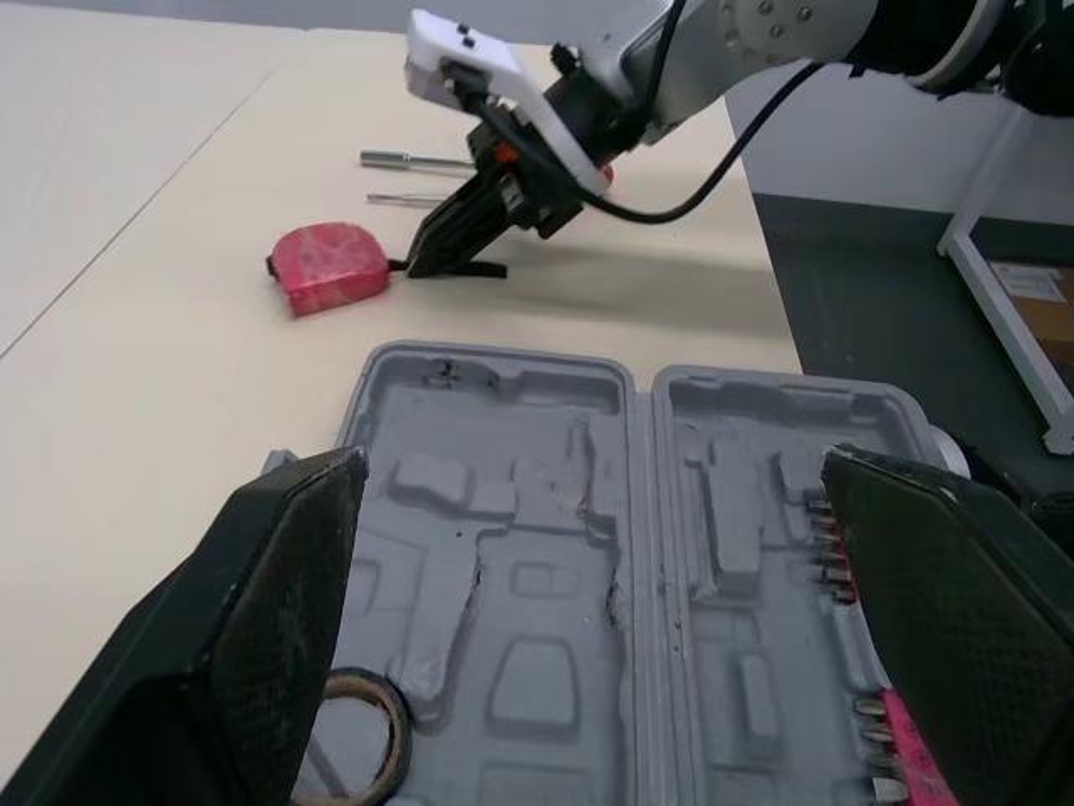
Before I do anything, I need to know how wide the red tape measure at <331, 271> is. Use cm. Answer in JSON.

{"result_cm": 5.7}

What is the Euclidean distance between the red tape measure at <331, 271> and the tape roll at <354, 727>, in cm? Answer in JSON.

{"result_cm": 22.1}

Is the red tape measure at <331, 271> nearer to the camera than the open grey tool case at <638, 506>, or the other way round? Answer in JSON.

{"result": "open grey tool case"}

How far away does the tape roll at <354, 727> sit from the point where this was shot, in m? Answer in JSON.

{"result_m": 0.199}

